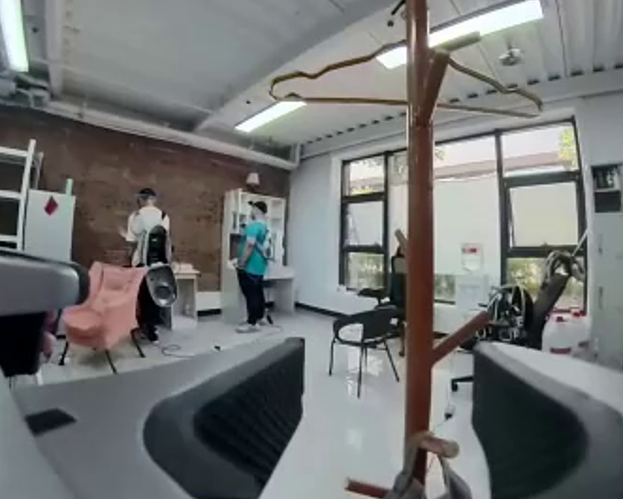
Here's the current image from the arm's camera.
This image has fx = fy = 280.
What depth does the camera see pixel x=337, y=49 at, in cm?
208.7cm, roughly.
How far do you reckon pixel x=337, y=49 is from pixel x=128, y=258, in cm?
Straight line: 341.7cm.
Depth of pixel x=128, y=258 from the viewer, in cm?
Close to 349.3cm.
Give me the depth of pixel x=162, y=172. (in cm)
The camera is 366.7cm from pixel x=162, y=172.
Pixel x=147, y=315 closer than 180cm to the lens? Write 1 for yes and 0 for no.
0
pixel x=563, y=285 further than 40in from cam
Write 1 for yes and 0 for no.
1
